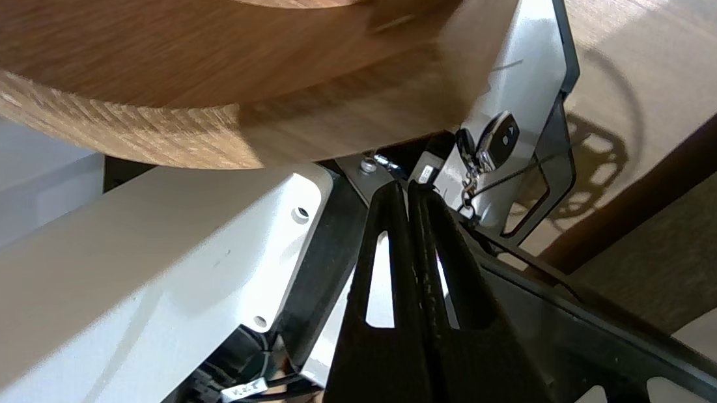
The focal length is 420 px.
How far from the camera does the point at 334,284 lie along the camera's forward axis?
0.277 m

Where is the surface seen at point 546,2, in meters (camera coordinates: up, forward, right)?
(0.177, 0.369, 0.166)

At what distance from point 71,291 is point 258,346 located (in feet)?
0.708

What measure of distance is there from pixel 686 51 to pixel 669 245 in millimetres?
276

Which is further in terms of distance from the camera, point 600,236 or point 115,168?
point 600,236

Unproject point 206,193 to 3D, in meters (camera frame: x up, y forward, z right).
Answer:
(0.004, 0.202, -0.073)

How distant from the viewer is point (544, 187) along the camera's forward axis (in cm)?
53.1

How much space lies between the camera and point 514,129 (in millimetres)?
351

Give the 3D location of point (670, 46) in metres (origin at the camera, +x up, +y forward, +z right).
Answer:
(0.218, 0.583, 0.439)

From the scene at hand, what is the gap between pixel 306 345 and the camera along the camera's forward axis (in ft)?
1.016

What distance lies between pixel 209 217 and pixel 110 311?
0.202 ft

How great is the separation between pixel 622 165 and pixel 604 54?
0.646 ft

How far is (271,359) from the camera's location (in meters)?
0.340

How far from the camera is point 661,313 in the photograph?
1.594 ft

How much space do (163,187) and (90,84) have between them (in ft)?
0.199

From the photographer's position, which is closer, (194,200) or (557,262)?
(194,200)

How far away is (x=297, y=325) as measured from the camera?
311 millimetres

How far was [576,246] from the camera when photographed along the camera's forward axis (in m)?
0.832

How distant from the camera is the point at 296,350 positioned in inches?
12.57

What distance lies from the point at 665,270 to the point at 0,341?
2.090 feet

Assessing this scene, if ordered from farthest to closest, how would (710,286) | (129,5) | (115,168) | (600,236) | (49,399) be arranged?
(600,236), (710,286), (115,168), (129,5), (49,399)

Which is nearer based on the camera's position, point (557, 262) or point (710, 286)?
point (710, 286)

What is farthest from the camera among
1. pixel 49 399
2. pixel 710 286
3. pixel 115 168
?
pixel 710 286
